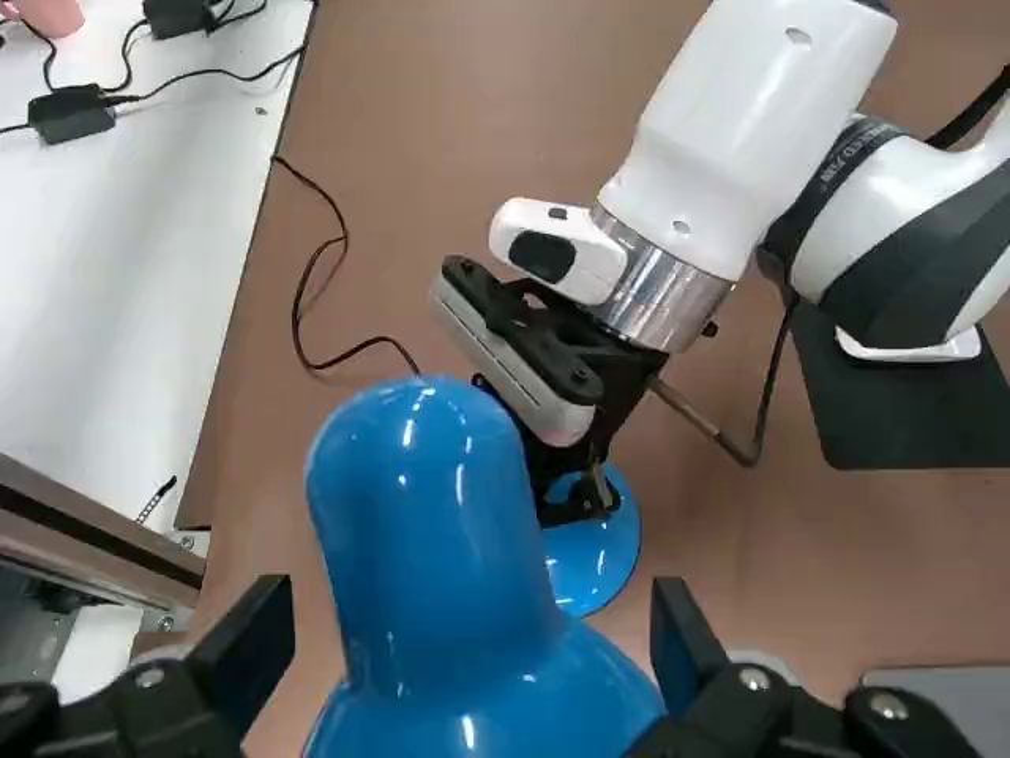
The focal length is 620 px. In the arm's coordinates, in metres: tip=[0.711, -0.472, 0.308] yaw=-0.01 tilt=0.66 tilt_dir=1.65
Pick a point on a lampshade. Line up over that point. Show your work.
Lampshade: at (452, 585)
Where the gripper would land: (475, 586)
Error right in the picture: about -0.002 m
Error up in the picture: about -0.004 m
Picture right, in the arm's axes = (cos(yaw), sin(yaw)) = (cos(-0.01), sin(-0.01)) = (1.000, -0.010)
Picture up, in the arm's axes = (-sin(yaw), cos(yaw)) = (0.010, 1.000)
Move = error right * picture right + error up * picture up = -0.002 * (1.000, -0.010) + (-0.004) * (0.010, 1.000) = (-0.002, -0.004) m
New position = tip + move = (0.711, -0.472) + (-0.002, -0.004) = (0.709, -0.476) m
Length of the move = sqrt((-0.002)^2 + (-0.004)^2) = 0.004 m
Lined up before moving (within 0.02 m)? 0.004 < 0.02, so yes
